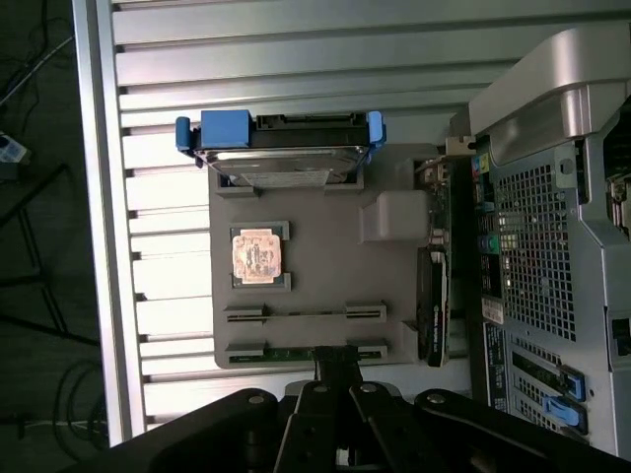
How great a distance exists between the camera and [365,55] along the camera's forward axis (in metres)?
0.37

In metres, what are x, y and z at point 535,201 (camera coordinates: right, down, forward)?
(0.149, -0.027, 0.260)

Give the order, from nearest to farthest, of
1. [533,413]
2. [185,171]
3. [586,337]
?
1. [586,337]
2. [533,413]
3. [185,171]

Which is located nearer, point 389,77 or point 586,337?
point 586,337

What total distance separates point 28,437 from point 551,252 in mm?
1527

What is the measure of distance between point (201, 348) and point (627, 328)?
0.33 meters

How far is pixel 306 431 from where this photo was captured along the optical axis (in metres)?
0.08

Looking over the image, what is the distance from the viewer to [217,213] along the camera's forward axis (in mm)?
361

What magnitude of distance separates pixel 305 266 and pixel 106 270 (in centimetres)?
18.9

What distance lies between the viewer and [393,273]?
0.36 meters

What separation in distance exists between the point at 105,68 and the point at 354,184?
263 mm

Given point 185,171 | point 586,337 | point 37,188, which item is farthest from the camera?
point 37,188

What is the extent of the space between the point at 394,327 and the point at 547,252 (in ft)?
0.50

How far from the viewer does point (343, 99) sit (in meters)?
0.37

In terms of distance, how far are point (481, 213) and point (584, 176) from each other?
0.400 feet

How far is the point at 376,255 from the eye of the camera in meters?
0.36

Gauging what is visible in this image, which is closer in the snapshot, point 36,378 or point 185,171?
point 185,171

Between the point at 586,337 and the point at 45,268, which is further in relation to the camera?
the point at 45,268

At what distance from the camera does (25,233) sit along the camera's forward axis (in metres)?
1.16

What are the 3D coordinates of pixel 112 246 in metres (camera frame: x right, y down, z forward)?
(-0.193, 0.005, 0.370)

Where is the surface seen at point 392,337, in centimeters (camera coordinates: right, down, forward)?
(7.3, 9.0, 36.1)

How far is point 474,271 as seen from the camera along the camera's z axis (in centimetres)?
35.8

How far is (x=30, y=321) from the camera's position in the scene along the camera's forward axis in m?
1.17
